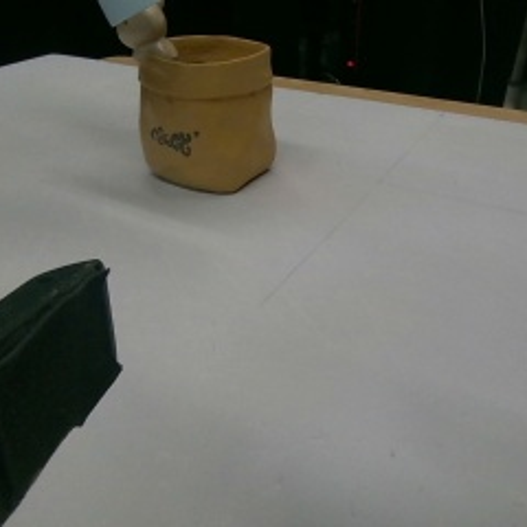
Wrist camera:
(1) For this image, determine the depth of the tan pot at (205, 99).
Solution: 26.0 cm
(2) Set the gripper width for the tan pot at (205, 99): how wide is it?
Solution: 7.6 cm
